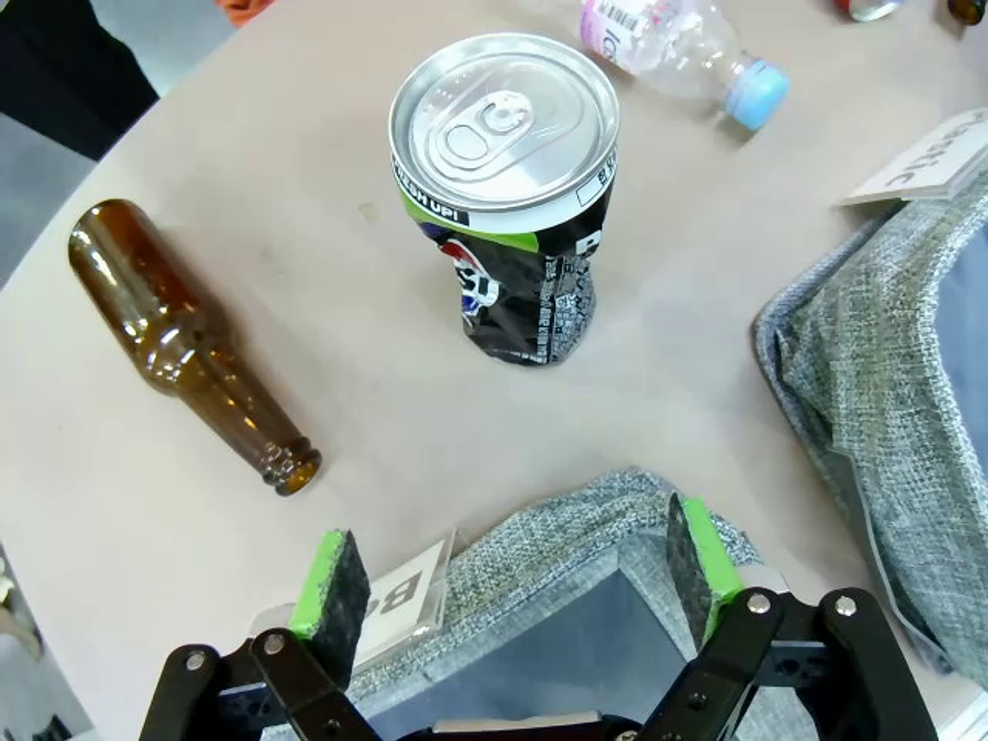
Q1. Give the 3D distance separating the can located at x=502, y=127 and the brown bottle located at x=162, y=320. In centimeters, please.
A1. approximately 18.9 centimeters

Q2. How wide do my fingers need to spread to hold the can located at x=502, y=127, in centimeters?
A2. approximately 4.9 centimeters

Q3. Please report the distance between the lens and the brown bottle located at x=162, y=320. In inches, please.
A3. approximately 8.8 inches

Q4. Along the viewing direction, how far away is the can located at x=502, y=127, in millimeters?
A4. approximately 117 millimeters

